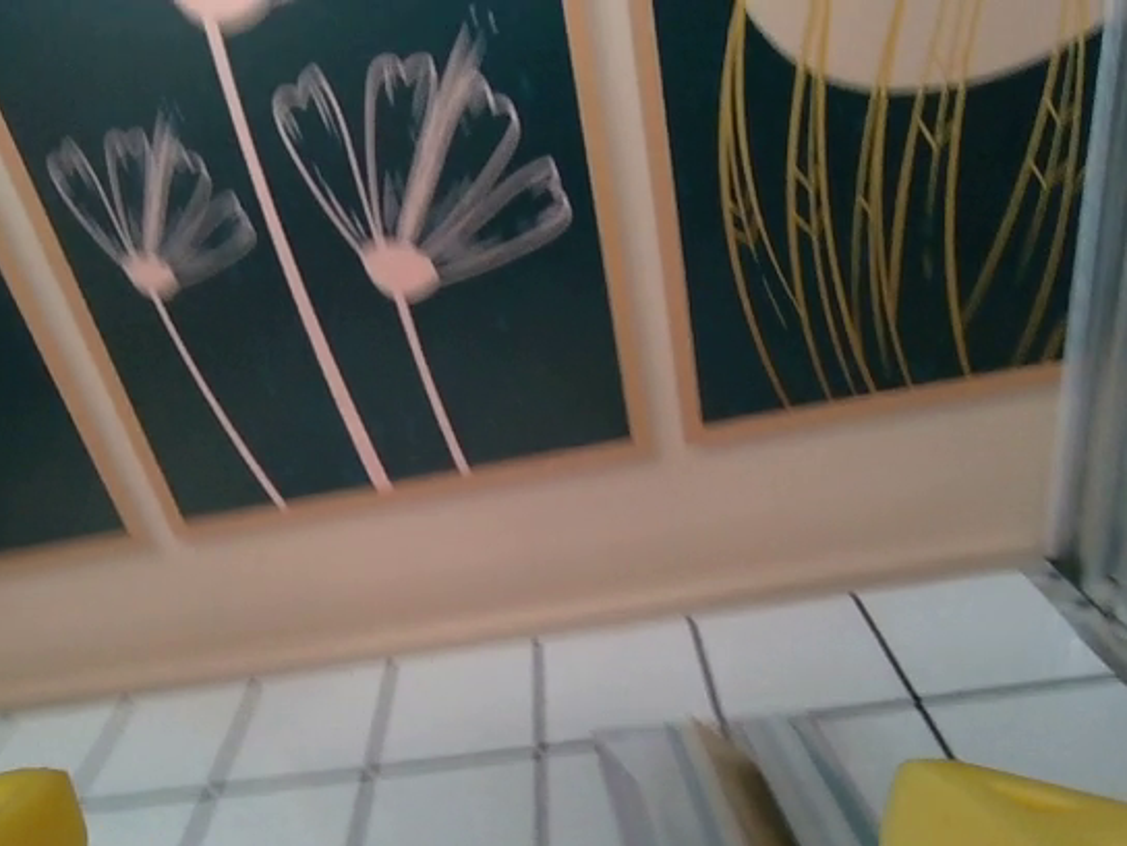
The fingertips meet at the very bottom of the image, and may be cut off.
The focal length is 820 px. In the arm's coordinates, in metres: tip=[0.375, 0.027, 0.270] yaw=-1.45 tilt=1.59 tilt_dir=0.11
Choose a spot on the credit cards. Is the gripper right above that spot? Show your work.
Credit cards: at (744, 830)
Where the gripper would land: below the image
Offset right in the image: about 0.060 m
Offset up in the image: about 0.158 m
Image right, in the arm's axes = (cos(yaw), sin(yaw)) = (cos(-1.45), sin(-1.45)) = (0.121, -0.993)
Image up, in the arm's axes = (-sin(yaw), cos(yaw)) = (0.993, 0.121)
Move = offset right * image right + offset up * image up = 0.060 * (0.121, -0.993) + 0.158 * (0.993, 0.121) = (0.164, -0.040) m
Target = tip + move = (0.375, 0.027) + (0.164, -0.040) = (0.539, -0.013) m
Length of the move = sqrt(0.164^2 + (-0.040)^2) = 0.169 m
Lined up (within 0.02 m)? 0.169 >= 0.02, so no
